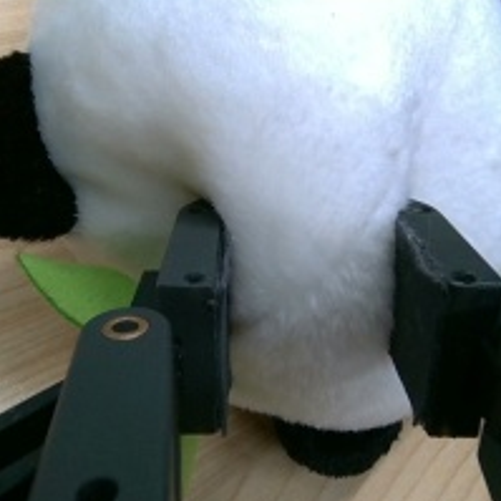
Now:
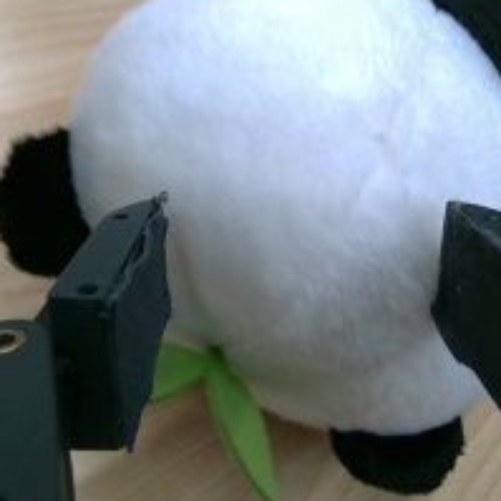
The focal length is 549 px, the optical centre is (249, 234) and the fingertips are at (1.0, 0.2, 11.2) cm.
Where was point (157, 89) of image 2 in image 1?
[146, 40]
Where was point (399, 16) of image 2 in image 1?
out of view
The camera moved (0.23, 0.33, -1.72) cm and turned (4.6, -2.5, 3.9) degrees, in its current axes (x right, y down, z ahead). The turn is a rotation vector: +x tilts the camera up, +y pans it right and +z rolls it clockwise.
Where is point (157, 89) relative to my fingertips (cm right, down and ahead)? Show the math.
In image 1: (146, 40)
Lens distortion: small
With the camera's turn undone = (146, 40) rotated by (-4.6, 2.5, -3.9) degrees = (162, 96)
Disparity in y = 96 - 89 = 7 px, too small to triangulate
Depth by eye ~ 13.3 cm
Right of the camera = (x - centre x) * depth / focal length = (157 - 249) * 13.3 / 549 = -2.2 cm
Down from the camera = (y - centre y) * depth / focal length = (89 - 234) * 13.3 / 549 = -3.5 cm
Offset = (right, down, depth) - fingertips = (-2.2, -3.5, 13.3) - (1.0, 0.2, 11.2) = (-3.2, -3.7, 2.1) cm
Between the fingers? no
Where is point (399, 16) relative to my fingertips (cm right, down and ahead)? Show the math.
In image 1: out of view, so can't triangulate
Depth by eye ~ 13.3 cm
Right of the camera = (x - centre x) * depth / focal length = (399 - 249) * 13.3 / 549 = 3.6 cm
Down from the camera = (y - centre y) * depth / focal length = (16 - 234) * 13.3 / 549 = -5.3 cm
Offset = (right, down, depth) - fingertips = (3.6, -5.3, 13.3) - (1.0, 0.2, 11.2) = (2.6, -5.5, 2.1) cm
Between the fingers? no
